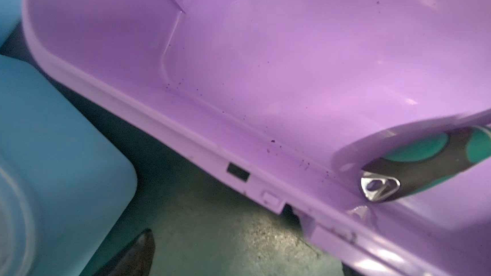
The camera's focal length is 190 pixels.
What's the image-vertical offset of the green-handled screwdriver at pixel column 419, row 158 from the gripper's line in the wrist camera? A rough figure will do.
35 mm up.
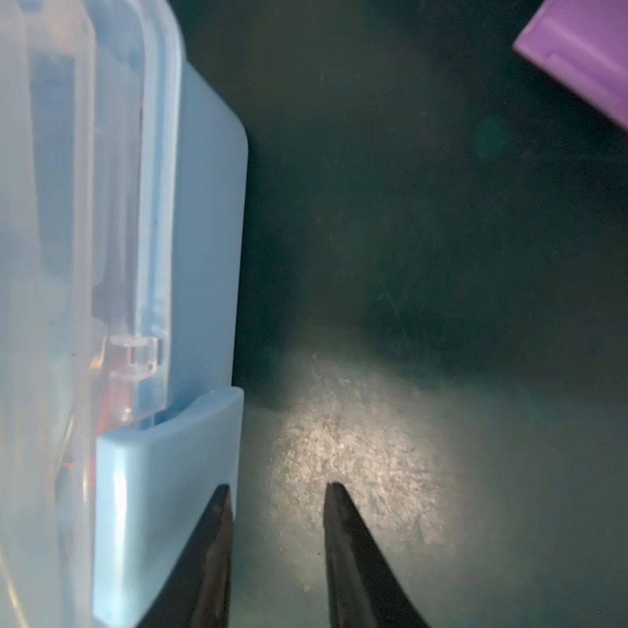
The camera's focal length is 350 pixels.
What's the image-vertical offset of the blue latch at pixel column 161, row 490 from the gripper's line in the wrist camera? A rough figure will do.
12 mm up.
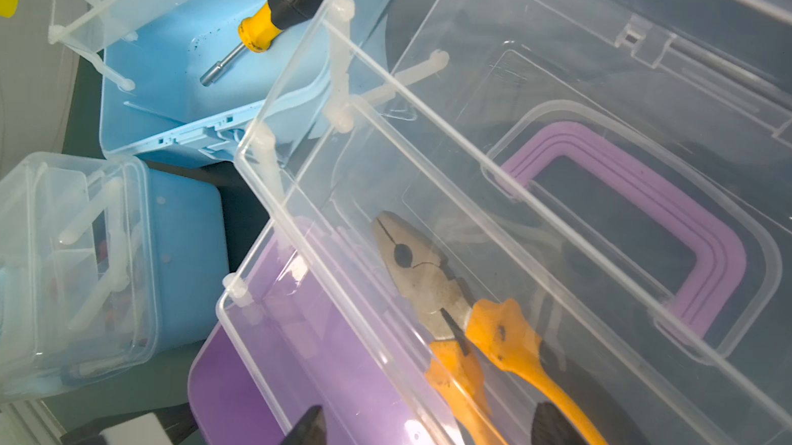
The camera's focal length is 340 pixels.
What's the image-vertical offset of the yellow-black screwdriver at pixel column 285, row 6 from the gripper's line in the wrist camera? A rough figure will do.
122 mm up.
